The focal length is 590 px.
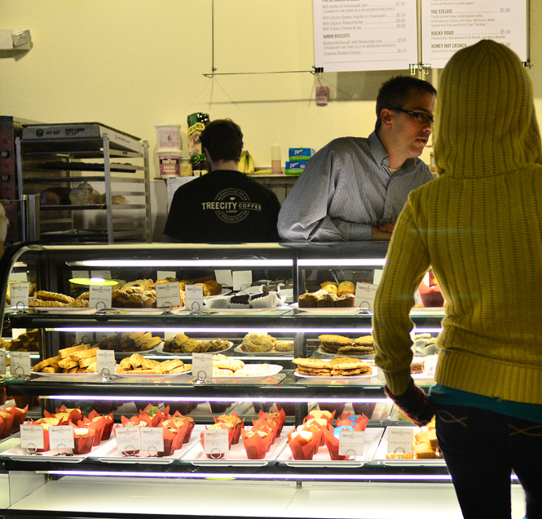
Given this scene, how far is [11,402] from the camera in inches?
116

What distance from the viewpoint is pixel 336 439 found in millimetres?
2469

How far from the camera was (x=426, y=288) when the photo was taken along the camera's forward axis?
2.43 meters

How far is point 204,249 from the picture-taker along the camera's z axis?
2553 millimetres

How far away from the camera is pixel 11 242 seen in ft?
14.9

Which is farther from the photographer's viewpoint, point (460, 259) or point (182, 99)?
point (182, 99)

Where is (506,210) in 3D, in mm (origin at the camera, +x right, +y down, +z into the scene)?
(546, -114, 1375)

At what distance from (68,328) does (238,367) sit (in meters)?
0.78

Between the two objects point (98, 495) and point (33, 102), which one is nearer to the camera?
point (98, 495)

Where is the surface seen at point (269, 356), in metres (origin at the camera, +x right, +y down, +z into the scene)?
(-0.01, 0.44, 2.68)

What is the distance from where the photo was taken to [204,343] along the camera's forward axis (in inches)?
105

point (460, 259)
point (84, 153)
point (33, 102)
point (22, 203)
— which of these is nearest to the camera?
point (460, 259)

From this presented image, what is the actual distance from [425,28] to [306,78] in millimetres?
1148

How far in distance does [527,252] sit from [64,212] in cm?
483

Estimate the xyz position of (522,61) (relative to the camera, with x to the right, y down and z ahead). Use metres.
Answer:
(2.19, -1.72, 5.16)

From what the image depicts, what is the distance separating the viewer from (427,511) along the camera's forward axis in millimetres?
2439

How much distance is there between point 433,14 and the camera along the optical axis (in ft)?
17.3

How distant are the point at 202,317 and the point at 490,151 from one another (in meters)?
1.45

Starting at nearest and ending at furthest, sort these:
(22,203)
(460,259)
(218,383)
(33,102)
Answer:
(460,259) → (218,383) → (22,203) → (33,102)

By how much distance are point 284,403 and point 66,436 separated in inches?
38.7

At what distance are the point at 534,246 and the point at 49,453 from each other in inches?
86.5

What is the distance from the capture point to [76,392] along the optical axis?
2.58 meters

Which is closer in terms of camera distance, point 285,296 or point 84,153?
point 285,296
